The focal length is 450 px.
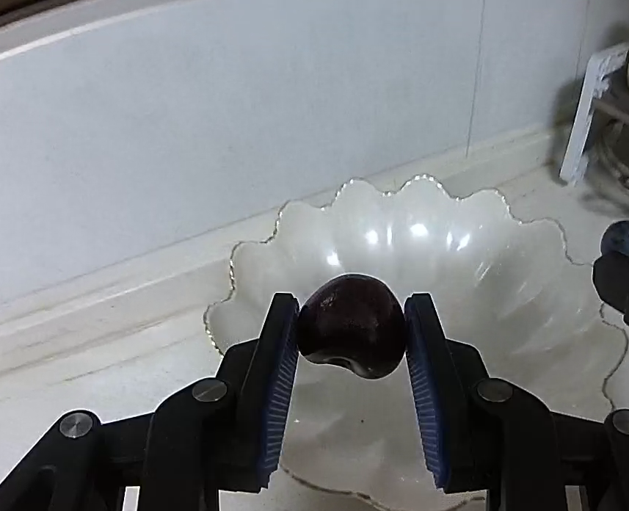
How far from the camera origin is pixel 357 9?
0.292 meters

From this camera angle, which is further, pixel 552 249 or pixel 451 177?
pixel 451 177

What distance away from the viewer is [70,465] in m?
0.063

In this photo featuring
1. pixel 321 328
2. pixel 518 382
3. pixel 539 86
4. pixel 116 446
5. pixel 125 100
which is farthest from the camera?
pixel 539 86

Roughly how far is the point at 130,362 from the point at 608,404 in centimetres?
34.7

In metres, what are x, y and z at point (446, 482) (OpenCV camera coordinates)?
(0.022, 0.040, 0.069)

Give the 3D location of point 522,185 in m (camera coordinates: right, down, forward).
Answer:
(0.241, -0.077, 0.481)

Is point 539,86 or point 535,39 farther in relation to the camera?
point 539,86

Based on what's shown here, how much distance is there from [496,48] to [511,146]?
124mm

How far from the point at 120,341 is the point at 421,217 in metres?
0.282

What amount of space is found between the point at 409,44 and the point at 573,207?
10.72 inches

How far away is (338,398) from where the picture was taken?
0.305 m

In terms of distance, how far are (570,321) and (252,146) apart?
273 millimetres

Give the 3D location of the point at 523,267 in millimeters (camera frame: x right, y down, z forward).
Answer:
(169, 14, 340)

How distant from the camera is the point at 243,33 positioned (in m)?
0.270

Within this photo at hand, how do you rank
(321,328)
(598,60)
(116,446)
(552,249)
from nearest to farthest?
(116,446), (321,328), (552,249), (598,60)

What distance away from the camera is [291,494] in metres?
0.265

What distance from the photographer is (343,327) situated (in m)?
0.114

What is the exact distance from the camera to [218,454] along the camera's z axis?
74 millimetres

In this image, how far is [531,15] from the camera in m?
0.364

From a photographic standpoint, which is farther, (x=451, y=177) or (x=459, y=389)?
(x=451, y=177)

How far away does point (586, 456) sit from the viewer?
6.3cm

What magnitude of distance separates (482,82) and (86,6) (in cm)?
35.6
